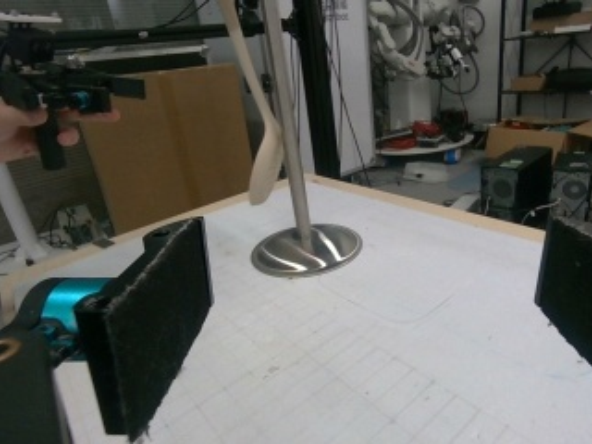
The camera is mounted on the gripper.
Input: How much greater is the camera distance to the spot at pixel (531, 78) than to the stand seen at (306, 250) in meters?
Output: 2.20 m
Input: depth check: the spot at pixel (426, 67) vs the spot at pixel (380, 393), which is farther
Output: the spot at pixel (426, 67)
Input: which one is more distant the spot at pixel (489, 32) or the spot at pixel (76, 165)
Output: the spot at pixel (489, 32)
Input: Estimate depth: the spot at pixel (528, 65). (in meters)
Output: 2.93 m
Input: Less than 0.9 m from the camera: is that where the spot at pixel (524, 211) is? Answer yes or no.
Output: no
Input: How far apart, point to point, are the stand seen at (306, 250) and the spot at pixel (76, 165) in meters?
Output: 2.57 m
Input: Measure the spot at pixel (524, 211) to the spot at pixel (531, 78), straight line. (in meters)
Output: 1.61 m
